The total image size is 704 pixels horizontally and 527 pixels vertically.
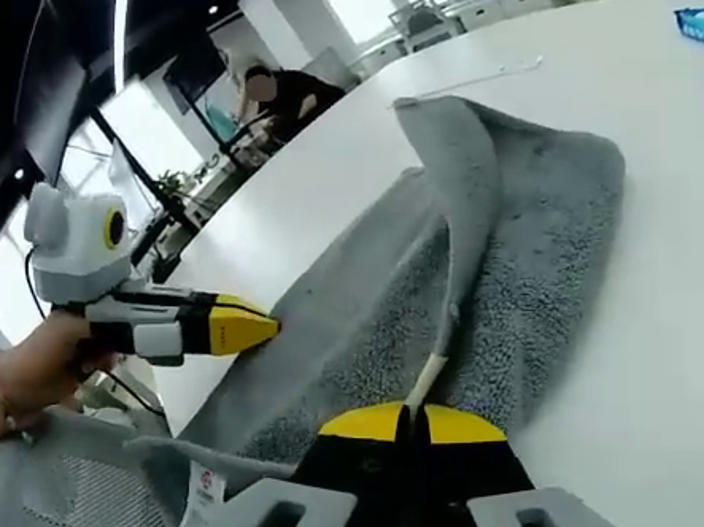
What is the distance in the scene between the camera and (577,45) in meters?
0.330

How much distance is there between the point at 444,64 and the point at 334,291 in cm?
67.6

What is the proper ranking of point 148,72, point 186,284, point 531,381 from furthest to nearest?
point 148,72 → point 186,284 → point 531,381

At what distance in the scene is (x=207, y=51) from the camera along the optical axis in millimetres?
1489

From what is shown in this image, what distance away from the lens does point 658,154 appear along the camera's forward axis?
0.442 feet

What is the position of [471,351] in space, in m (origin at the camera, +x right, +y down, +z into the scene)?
(0.044, 0.034, 0.119)

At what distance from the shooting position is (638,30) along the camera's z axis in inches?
10.42

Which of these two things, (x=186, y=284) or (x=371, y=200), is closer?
(x=371, y=200)

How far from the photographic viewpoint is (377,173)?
35.7cm

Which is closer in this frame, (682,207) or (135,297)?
(682,207)

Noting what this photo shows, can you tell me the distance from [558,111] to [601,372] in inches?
9.65

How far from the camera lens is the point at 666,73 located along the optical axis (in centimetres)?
17.2

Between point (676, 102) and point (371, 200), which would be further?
point (371, 200)

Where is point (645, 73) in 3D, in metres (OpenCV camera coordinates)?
(0.280, -0.188, 0.192)

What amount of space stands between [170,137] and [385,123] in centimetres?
398.3

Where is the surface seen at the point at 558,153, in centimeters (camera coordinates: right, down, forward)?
(11.2, -6.1, 15.2)

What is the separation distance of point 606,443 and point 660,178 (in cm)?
15.1

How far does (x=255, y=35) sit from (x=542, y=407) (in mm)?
5171

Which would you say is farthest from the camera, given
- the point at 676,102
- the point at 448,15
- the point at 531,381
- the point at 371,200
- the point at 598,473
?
the point at 448,15

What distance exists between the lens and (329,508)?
0.182 ft

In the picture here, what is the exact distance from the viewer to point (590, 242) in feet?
0.389

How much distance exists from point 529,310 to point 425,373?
4.7cm

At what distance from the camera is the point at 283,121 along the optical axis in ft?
6.852
